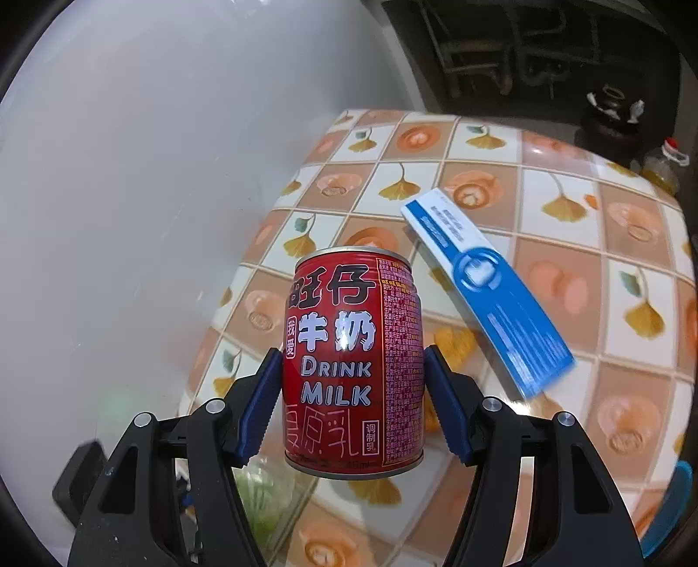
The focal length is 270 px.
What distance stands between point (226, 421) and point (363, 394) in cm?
4.4

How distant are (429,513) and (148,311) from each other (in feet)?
1.242

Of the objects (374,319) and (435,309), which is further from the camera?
(435,309)

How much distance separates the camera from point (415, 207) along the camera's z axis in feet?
0.729

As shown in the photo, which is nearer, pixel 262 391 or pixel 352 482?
pixel 262 391

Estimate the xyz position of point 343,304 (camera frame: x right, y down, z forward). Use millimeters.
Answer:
(-5, 6, 93)

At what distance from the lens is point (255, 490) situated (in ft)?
0.618

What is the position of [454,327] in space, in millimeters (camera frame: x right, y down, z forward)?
(75, 31, 195)

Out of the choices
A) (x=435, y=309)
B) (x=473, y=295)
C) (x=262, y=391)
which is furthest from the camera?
(x=435, y=309)

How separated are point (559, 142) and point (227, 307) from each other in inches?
17.90

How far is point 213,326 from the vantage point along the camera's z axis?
296mm

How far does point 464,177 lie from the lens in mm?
254

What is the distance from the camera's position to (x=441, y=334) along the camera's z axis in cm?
19.7

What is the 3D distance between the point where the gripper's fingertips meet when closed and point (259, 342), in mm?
169

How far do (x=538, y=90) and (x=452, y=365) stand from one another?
1.268 m

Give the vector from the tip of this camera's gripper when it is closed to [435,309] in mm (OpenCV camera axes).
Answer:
(62, -19, 79)

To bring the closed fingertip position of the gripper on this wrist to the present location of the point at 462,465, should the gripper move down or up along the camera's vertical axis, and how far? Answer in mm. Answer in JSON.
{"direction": "down", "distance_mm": 86}

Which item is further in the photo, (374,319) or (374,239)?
(374,239)

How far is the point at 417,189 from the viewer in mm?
273

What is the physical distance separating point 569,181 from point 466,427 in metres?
0.274

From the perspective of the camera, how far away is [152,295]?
28.0 centimetres

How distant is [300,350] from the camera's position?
0.092 m

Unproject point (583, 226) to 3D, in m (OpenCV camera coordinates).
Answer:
(0.206, -0.056, 0.175)

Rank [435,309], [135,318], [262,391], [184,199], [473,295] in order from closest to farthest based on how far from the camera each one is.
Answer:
[262,391] → [473,295] → [435,309] → [135,318] → [184,199]

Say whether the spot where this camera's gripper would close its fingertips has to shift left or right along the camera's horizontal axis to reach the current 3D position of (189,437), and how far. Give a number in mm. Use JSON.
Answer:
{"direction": "left", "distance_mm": 45}

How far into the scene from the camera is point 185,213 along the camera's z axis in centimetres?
30.5

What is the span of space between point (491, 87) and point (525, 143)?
1101 millimetres
